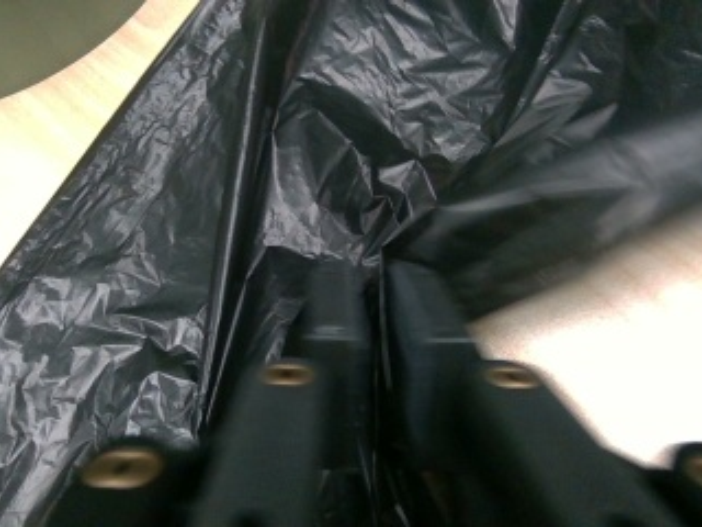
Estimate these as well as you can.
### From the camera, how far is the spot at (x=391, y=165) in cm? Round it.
11 cm

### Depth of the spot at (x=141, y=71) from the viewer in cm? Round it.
14 cm

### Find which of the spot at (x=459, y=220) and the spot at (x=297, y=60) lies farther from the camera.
the spot at (x=297, y=60)

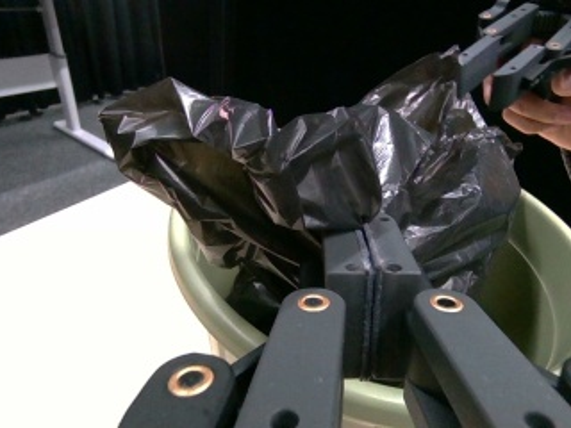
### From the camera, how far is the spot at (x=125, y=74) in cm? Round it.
254 cm

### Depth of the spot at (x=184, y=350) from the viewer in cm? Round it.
35 cm

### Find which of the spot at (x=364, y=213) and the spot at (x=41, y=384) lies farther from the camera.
the spot at (x=41, y=384)

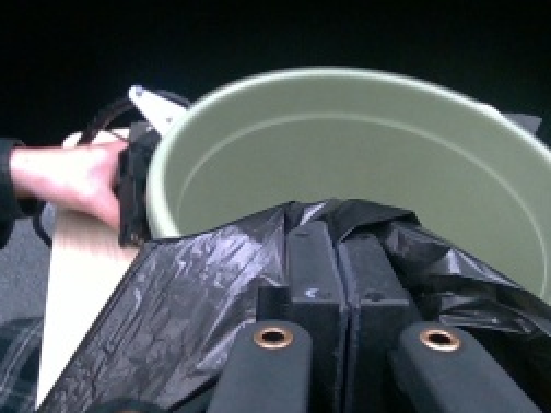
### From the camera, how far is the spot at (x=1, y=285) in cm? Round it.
121 cm

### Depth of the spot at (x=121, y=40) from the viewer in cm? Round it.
119 cm

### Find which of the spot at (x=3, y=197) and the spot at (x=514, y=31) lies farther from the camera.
the spot at (x=514, y=31)

